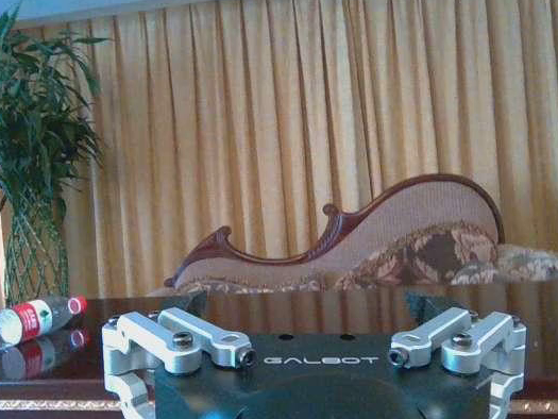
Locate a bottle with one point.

(20, 323)

